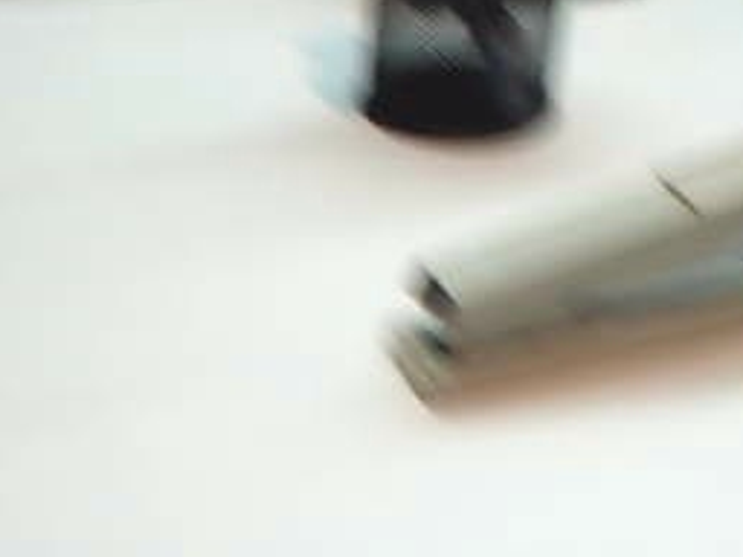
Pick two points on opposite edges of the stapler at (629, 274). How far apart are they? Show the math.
Physical span ≈ 4.7 cm
Opposite edges: (609, 188), (645, 341)
Apparent span = √((645 − 609)² + (341 − 188)²) = 157 px
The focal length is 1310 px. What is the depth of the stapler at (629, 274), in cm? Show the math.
Depth = focal length × physical span / apparent span = 1310 × 4.7 / 157 = 39.2 cm
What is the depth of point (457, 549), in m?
0.323
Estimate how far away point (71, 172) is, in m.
0.477
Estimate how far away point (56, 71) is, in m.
0.554
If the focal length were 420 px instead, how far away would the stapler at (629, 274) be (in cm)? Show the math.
Depth = focal length × physical span / apparent span = 420 × 4.7 / 157 = 12.6 cm
